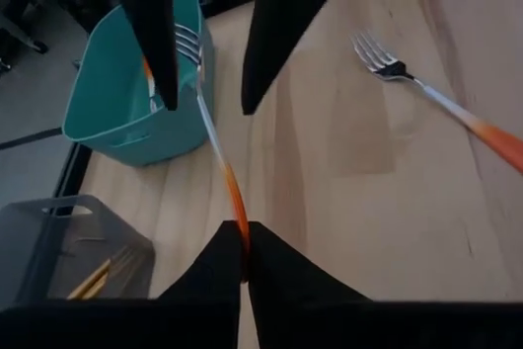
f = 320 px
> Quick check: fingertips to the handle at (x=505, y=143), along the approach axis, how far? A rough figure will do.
10 cm
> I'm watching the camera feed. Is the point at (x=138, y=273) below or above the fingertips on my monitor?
below
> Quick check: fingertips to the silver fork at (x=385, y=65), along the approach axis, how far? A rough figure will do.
19 cm
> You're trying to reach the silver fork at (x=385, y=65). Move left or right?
right
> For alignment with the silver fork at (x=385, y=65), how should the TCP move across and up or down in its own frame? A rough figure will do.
13 cm to the right / 6 cm up
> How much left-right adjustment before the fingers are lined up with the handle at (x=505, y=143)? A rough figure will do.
17 cm to the right
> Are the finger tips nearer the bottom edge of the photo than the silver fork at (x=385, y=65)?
yes
